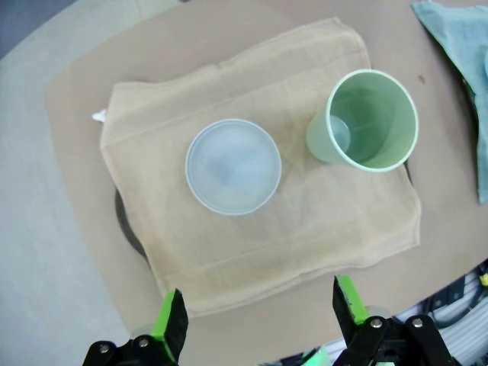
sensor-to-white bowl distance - 13.8 inches.
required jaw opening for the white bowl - 4.7 inches.
